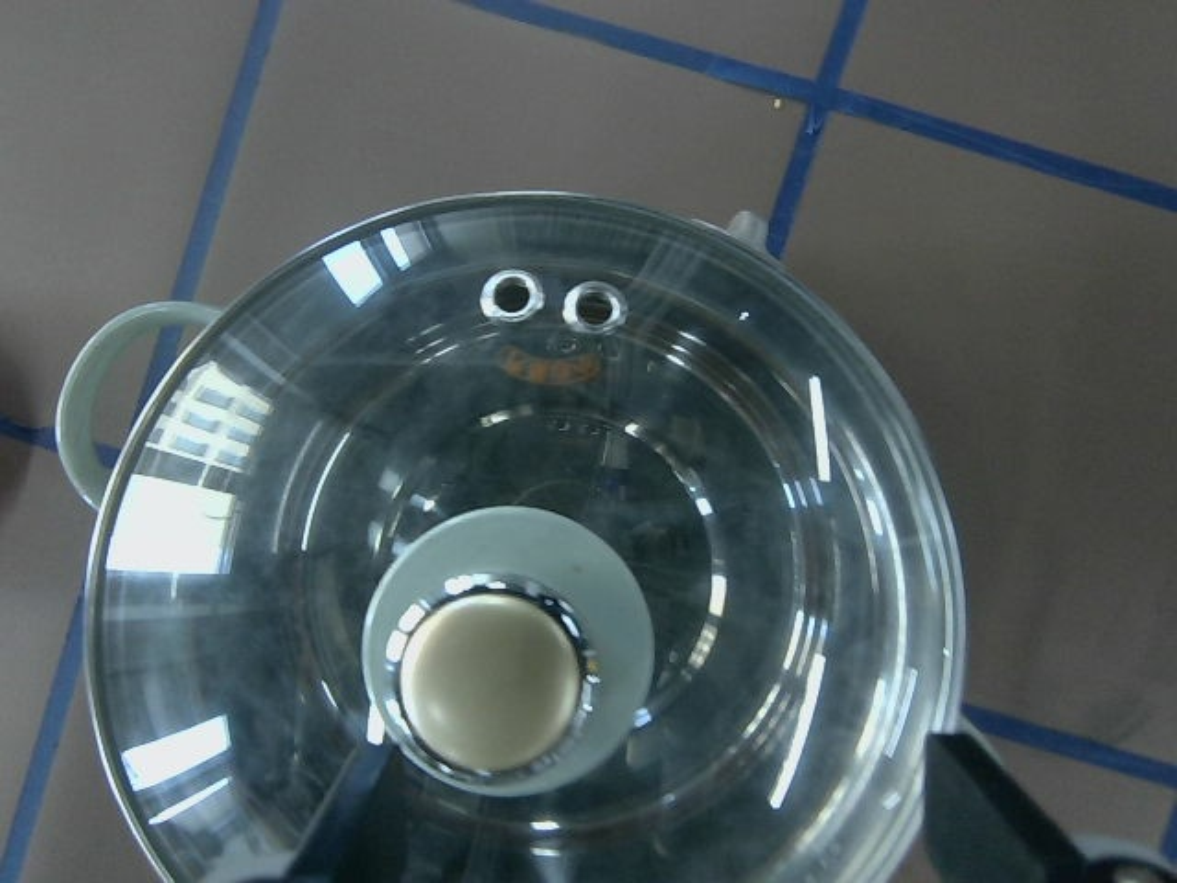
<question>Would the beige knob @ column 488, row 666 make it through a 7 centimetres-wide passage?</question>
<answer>Yep.</answer>
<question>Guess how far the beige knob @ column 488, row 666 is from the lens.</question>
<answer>0.162 metres.</answer>
